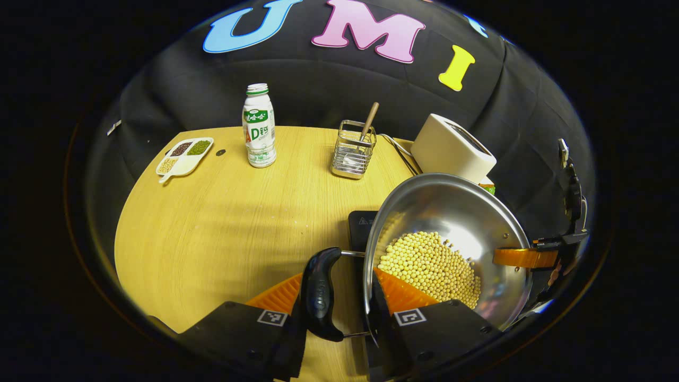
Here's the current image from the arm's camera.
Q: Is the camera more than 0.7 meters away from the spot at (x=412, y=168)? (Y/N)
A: N
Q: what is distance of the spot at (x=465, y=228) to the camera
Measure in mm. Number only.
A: 234
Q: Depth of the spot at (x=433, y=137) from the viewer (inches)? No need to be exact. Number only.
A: 15
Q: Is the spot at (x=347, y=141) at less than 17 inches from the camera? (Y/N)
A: Y
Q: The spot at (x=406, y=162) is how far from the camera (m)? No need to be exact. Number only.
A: 0.46
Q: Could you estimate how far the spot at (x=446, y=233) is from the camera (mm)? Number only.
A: 237
